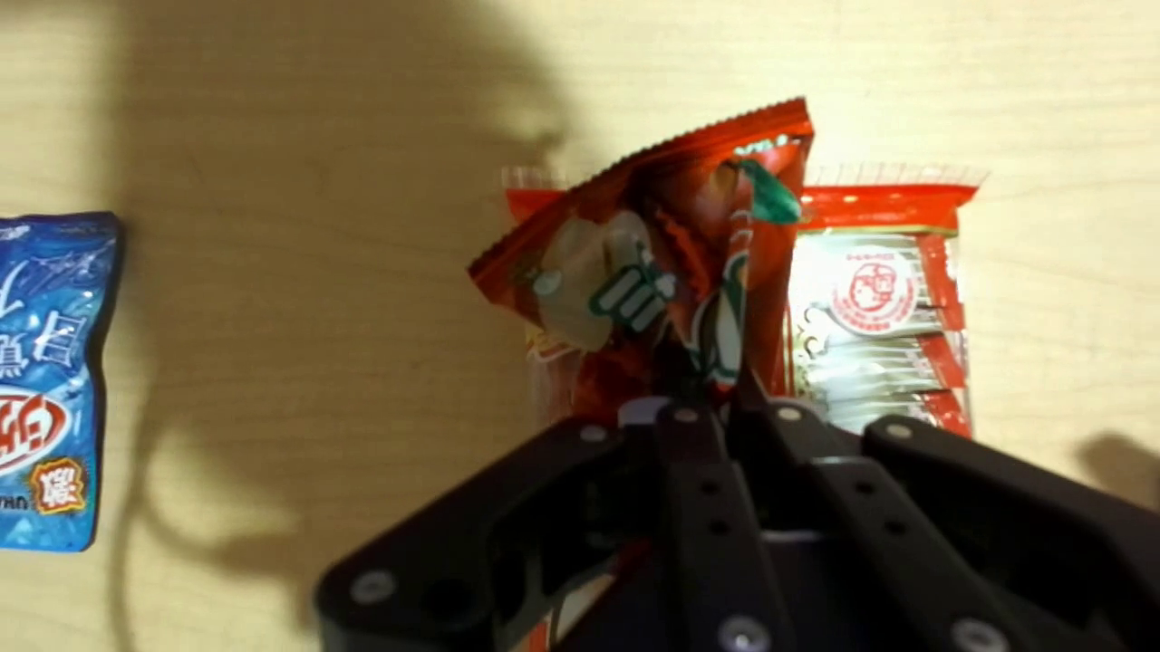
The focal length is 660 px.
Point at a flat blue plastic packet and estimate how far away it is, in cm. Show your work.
Position in the image: (48, 379)
Opposite edges: (61, 215), (61, 552)
Size in pixels = 552 - 215 = 337 px
Physical size ≈ 12.1 cm
Distance = focal length × physical size / size in pixels = 660 × 12.1 / 337 = 23.7 cm
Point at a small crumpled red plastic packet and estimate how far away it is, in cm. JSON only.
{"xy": [648, 254], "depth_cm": 15.2}
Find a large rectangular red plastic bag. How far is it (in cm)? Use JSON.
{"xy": [874, 348], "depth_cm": 19.7}
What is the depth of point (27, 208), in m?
0.251
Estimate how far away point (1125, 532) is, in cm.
9.6
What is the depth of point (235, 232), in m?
0.243
